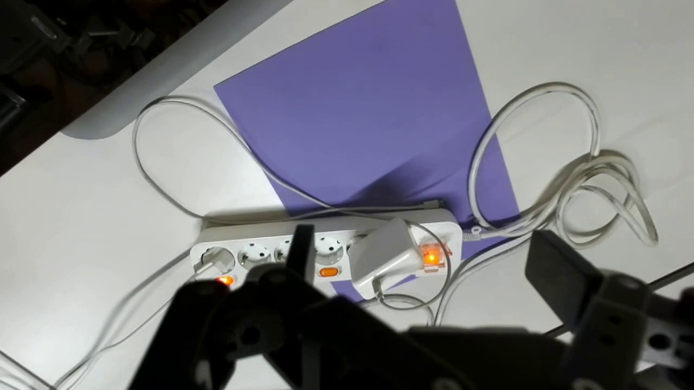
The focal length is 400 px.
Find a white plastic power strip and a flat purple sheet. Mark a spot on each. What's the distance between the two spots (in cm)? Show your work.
White plastic power strip: pixel (325, 229), depth ≈ 45.4 cm
Flat purple sheet: pixel (374, 108), depth ≈ 43.4 cm
Gap in the image plane ≈ 14.6 cm
Depth gap = 45.4 − 43.4 = 2.0 cm
Distance = √(gap in the image plane² + depth gap²) = √(14.6² + 2.0²) = 14.7 cm
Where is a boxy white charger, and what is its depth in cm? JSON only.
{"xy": [385, 249], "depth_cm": 40.4}
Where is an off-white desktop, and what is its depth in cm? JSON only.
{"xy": [81, 216], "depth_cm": 47.1}
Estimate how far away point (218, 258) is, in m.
0.45
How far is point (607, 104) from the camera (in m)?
0.45
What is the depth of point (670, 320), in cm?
11.1
